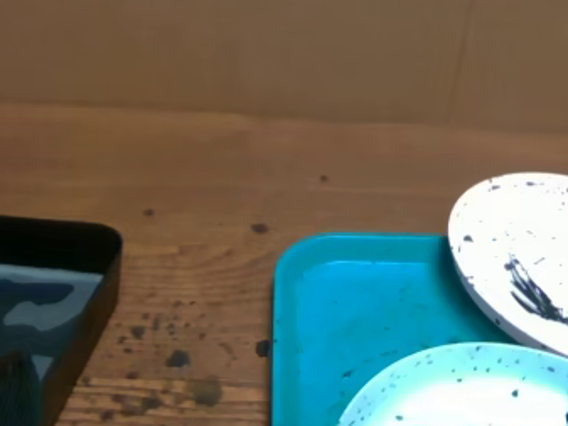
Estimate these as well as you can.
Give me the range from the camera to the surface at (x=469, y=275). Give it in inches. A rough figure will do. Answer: 13 in or so.
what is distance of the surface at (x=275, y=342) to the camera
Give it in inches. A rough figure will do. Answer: The depth is 12 in.
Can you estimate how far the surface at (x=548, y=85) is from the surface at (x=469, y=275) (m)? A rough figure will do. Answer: Just about 0.34 m.
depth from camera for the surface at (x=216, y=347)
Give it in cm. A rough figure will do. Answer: That's 32 cm.
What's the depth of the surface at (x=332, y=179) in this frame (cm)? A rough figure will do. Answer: Estimated at 49 cm.
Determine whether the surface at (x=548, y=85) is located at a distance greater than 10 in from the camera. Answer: yes
